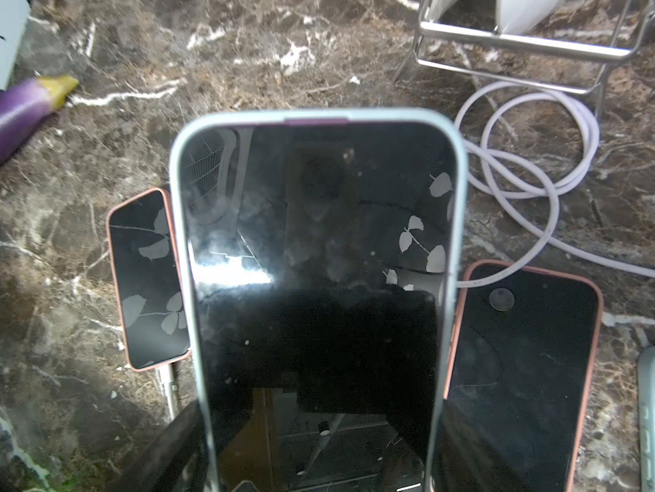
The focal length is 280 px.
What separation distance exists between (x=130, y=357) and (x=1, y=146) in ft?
0.980

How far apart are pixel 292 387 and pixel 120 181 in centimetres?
31.0

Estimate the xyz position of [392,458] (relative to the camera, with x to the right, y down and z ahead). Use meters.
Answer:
(0.022, 0.067, 0.093)

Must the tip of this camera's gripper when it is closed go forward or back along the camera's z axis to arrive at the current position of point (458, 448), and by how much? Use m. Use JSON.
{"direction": "back", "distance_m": 0.022}

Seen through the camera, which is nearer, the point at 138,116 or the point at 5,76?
the point at 138,116

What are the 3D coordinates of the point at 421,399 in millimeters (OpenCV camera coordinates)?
(29, 45, 87)

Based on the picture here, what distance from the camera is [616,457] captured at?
0.166 metres

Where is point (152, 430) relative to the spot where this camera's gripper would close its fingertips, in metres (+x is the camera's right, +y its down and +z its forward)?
(-0.159, 0.106, 0.149)

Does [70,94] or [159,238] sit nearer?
[159,238]

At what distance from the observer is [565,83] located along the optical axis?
19.5 centimetres

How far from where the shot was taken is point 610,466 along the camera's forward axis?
0.166 metres

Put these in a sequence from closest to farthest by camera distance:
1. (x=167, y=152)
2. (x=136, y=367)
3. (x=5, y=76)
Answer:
(x=136, y=367)
(x=167, y=152)
(x=5, y=76)

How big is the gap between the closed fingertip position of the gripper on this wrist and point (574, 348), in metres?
0.171

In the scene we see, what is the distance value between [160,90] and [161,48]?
47 mm

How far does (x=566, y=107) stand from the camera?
0.634 ft

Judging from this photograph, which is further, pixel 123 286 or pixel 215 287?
pixel 123 286

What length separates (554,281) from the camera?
0.181 metres

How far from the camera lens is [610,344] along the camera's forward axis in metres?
0.173

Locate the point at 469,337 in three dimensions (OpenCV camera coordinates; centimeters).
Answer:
(9.4, 5.7, 18.6)

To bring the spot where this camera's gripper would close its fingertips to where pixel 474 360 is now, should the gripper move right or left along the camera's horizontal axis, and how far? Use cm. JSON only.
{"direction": "right", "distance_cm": 10.0}

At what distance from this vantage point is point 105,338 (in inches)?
10.58

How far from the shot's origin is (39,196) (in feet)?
1.036

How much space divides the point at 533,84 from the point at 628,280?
13.2cm

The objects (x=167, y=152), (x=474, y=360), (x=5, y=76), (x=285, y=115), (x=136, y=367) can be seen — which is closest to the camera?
(x=285, y=115)

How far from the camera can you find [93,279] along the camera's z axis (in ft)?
0.923

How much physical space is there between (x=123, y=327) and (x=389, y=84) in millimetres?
311

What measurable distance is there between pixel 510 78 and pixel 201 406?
256mm
